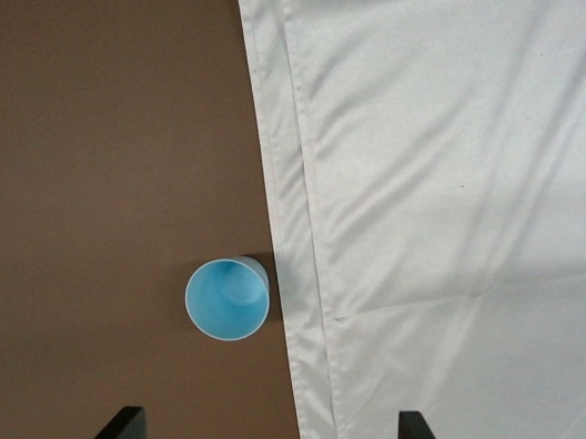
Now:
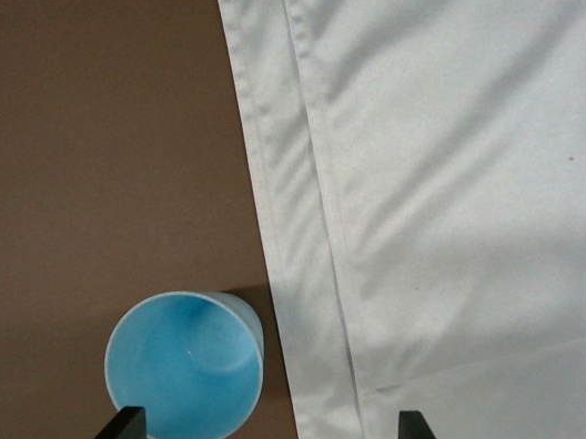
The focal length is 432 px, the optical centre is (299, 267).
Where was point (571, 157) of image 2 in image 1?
[462, 185]
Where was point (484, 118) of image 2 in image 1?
[411, 157]
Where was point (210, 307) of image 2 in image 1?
[237, 265]
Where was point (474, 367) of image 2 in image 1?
[394, 308]
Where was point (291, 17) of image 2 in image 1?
[295, 86]
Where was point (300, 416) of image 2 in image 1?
[288, 332]
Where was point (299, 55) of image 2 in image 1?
[298, 111]
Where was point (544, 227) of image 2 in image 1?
[442, 227]
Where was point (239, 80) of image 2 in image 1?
[260, 124]
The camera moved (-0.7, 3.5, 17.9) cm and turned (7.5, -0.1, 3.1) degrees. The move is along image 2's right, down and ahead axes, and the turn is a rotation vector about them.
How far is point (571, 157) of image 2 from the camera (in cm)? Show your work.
Match in image 1: (462, 185)
Lens distortion: small
With the camera's turn undone = (462, 185) rotated by (-7.5, 0.1, -3.1) degrees = (457, 234)
Disparity in x = 457 - 571 = -114 px
Pixels from centre = 457 - 299 = 158 px
Depth = (focal length * move right - pixels from centre * move ahead) / disparity = (432 * (-0.7) - 158 * 17.9) / (-114) = (-302.4 - 2828.2) / (-114) = -3130.6 / (-114) = 27.5 cm
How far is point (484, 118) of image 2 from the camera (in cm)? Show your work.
Match in image 1: (411, 157)
Lens distortion: small
With the camera's turn undone = (411, 157) rotated by (-7.5, 0.1, -3.1) degrees = (405, 210)
Disparity in y = 210 - 118 = 92 px
Pixels from centre = 210 - 267 = -57 px
Depth = (focal length * move down - pixels from centre * move ahead) / disparity = (432 * 3.5 - (-57) * 17.9) / 92 = (1512 - (-1020.3)) / 92 = 2532.3 / 92 = 27.5 cm
